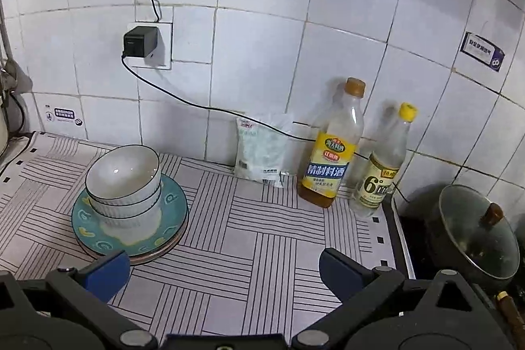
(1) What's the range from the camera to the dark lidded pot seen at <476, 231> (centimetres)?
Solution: roughly 47.5 centimetres
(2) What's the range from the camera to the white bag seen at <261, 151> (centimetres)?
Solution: roughly 55.7 centimetres
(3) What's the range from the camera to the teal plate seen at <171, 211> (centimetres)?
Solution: roughly 49.9 centimetres
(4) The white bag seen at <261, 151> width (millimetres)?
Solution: roughly 95 millimetres
